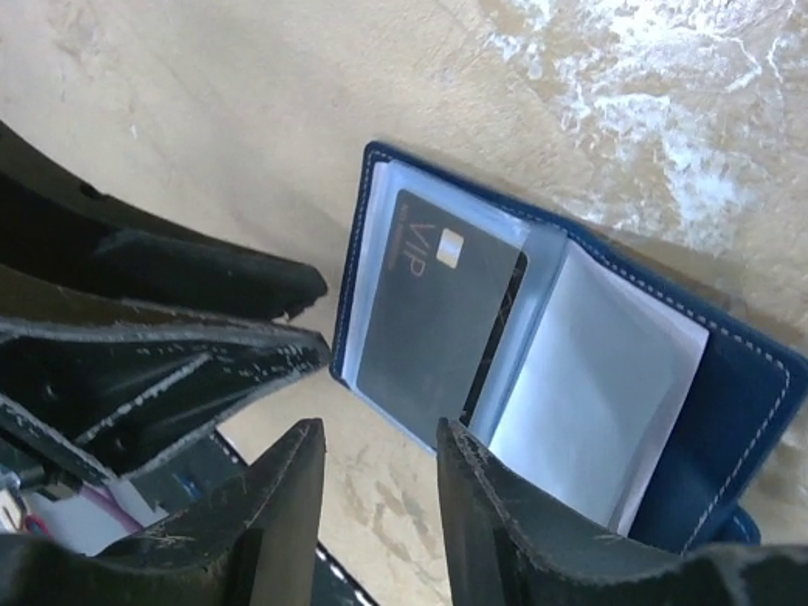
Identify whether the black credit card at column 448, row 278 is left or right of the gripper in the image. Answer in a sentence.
The lateral correction needed for the black credit card at column 448, row 278 is to the right.

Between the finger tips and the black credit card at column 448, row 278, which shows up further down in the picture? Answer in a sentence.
The finger tips are further down in the picture.

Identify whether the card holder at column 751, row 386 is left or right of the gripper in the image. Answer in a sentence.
The lateral correction needed for the card holder at column 751, row 386 is to the right.

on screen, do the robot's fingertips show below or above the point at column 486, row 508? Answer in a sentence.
In the picture, the robot's fingertips are above the point at column 486, row 508.

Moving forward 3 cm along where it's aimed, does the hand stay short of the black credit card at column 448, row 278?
Yes.

